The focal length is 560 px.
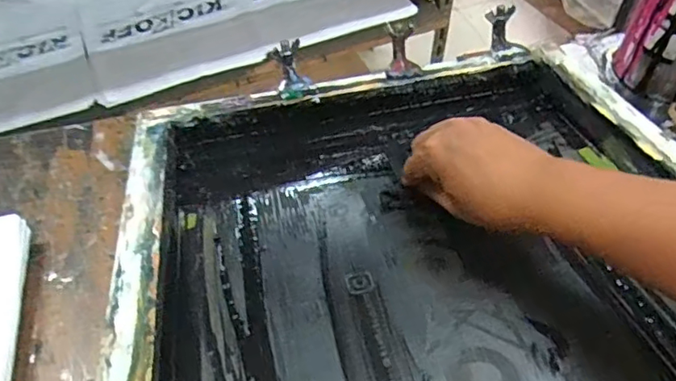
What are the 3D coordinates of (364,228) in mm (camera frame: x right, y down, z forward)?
(22, 32, 475)

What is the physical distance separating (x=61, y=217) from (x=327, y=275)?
0.296m

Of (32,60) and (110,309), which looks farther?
(32,60)

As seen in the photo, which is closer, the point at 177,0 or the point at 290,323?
the point at 290,323

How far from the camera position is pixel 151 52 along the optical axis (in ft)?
3.992

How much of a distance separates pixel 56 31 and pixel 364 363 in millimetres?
1298

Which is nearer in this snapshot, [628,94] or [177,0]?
[628,94]

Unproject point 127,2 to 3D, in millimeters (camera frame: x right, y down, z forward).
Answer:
(-534, -475, 1427)

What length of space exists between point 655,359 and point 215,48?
1.103 meters

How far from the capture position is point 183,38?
4.047ft

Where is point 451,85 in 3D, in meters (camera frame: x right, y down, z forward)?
(0.121, -0.113, 0.602)

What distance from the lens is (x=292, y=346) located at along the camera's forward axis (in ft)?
1.263

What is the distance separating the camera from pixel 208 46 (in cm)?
125.1

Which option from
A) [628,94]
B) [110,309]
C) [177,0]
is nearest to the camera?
[110,309]

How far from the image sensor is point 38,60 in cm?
129.6

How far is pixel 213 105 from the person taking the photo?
0.583 m

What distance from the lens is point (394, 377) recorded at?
0.361 meters

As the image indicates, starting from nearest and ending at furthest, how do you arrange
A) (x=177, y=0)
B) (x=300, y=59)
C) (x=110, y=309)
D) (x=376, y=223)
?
(x=110, y=309)
(x=376, y=223)
(x=300, y=59)
(x=177, y=0)

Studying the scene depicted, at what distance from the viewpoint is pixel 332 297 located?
418mm

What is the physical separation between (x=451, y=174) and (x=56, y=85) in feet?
3.833

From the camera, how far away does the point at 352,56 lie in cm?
126.3

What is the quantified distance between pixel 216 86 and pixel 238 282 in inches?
35.19

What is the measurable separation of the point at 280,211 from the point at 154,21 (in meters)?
1.057
